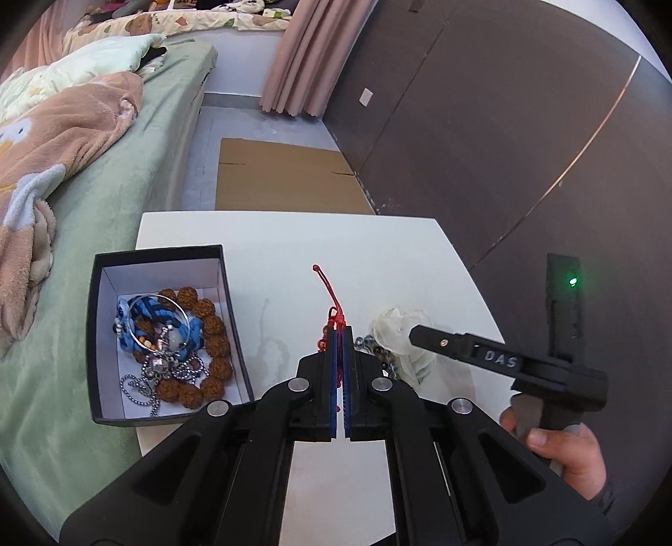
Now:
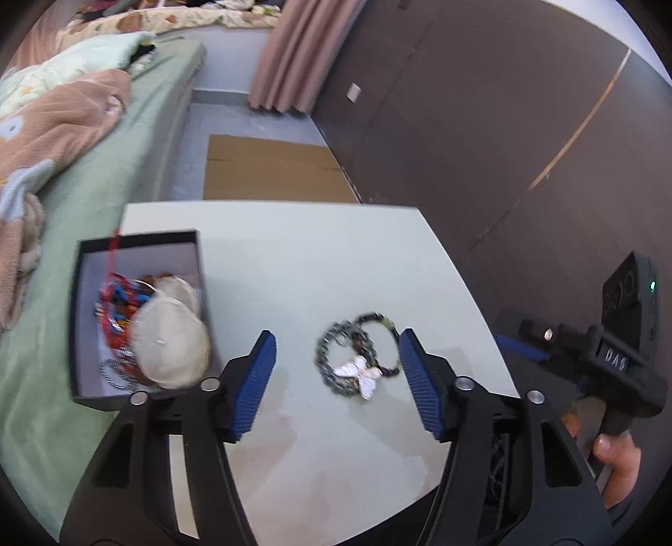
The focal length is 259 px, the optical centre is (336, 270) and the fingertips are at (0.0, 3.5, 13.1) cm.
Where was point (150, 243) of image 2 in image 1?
[172, 258]
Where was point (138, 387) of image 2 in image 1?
[161, 403]
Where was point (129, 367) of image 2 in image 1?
[151, 383]
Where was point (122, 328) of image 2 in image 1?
[143, 344]
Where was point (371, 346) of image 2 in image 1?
[393, 360]
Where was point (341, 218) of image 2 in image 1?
[358, 227]
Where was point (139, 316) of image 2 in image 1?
[161, 332]
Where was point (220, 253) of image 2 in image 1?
[238, 264]
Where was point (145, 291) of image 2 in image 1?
[167, 306]
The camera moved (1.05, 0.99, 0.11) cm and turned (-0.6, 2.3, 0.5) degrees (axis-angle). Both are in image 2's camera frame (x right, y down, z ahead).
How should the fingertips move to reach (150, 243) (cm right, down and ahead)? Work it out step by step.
Same point in image 1: (172, 258)
Lens distortion: too large to triangulate
Estimated depth ~ 15.7 cm
Right of the camera ~ -13.9 cm
Down from the camera ~ -2.0 cm
Offset = (right, down, depth) - fingertips = (-13.9, -2.0, 15.7) - (0.0, 3.5, 13.1) = (-13.9, -5.5, 2.6) cm
Between the fingers? no
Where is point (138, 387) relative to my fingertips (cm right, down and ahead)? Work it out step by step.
Same point in image 1: (161, 403)
Lens distortion: too large to triangulate
Estimated depth ~ 13.3 cm
Right of the camera ~ -14.4 cm
Down from the camera ~ 8.5 cm
Offset = (right, down, depth) - fingertips = (-14.4, 8.5, 13.3) - (0.0, 3.5, 13.1) = (-14.4, 5.0, 0.2) cm
Between the fingers? no
